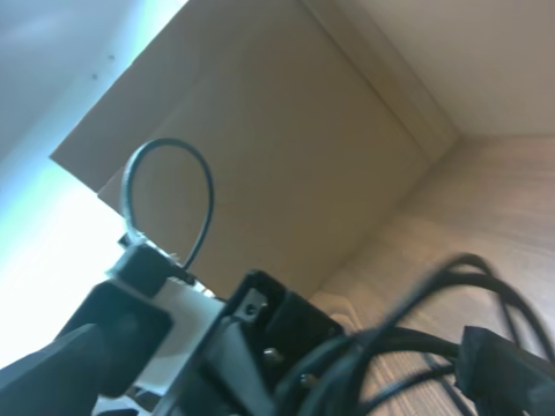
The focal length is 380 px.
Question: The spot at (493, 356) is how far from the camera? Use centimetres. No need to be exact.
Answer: 8 cm from the camera.

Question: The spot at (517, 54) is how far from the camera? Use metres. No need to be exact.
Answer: It's 0.67 m away.

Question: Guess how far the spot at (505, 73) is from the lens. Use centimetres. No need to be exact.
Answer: Looks like 72 cm.

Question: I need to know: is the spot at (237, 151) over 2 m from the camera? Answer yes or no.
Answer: no

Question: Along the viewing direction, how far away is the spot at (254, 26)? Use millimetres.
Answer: It's about 894 mm away.

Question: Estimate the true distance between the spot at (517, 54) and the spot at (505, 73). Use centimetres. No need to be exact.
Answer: It's about 6 cm.

